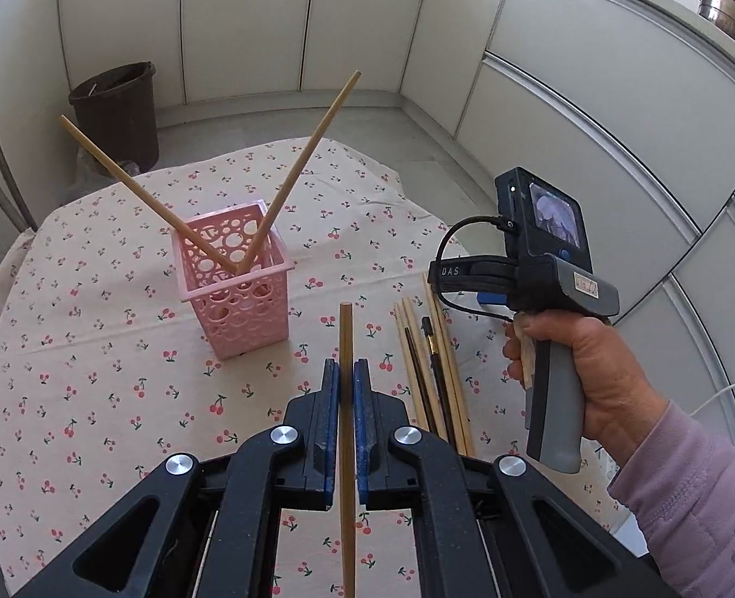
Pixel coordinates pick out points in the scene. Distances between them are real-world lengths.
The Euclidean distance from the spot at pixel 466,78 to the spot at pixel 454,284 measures 89.4 centimetres.
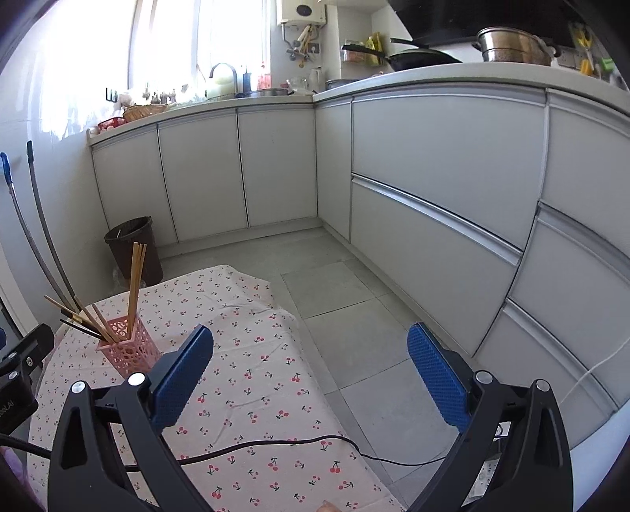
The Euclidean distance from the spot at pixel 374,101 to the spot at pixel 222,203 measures 87.2 centimetres.
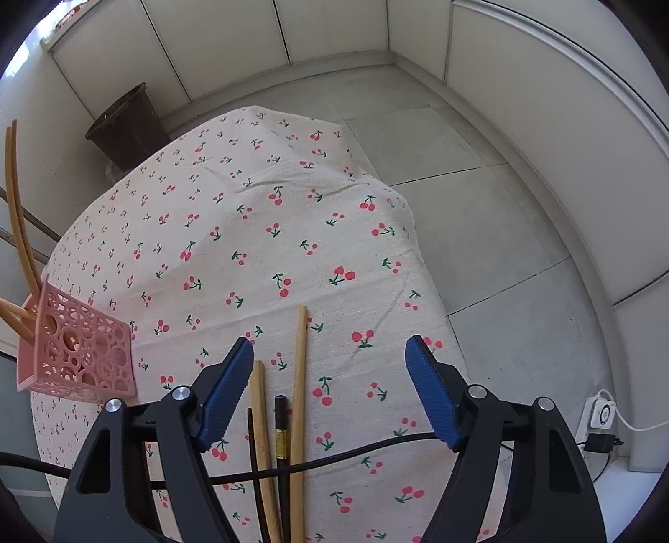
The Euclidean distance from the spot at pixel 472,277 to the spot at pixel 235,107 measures 95.7 centimetres.
